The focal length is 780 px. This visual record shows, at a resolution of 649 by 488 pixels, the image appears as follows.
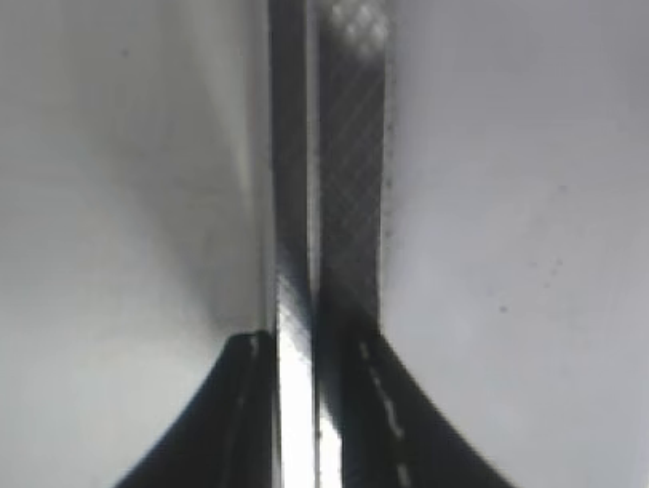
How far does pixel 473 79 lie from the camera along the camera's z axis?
0.113 m

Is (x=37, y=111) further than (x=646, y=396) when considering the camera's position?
No

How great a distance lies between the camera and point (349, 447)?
0.112 m

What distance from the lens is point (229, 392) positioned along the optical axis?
99 millimetres

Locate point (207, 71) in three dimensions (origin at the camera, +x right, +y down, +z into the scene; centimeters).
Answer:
(-1.7, -2.5, 11.0)

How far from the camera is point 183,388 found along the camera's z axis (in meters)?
0.136

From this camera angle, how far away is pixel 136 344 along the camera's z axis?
0.429ft

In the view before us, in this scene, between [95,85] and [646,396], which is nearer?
[95,85]

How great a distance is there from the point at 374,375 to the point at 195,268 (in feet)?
0.121

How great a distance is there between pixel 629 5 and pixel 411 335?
6.0cm

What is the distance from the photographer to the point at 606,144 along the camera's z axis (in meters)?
0.122

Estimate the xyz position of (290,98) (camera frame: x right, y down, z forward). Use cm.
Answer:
(-0.5, -2.0, 10.8)

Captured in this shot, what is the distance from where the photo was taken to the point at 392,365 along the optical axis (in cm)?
10.8

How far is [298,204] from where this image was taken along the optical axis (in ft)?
0.379

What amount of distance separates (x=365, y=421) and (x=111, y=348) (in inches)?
2.09

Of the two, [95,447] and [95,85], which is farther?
[95,447]

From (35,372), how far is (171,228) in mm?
35

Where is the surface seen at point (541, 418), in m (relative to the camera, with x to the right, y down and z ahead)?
(0.038, 0.030, 0.144)

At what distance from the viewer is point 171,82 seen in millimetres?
111

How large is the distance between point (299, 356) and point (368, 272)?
0.71 inches

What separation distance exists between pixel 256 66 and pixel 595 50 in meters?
0.049
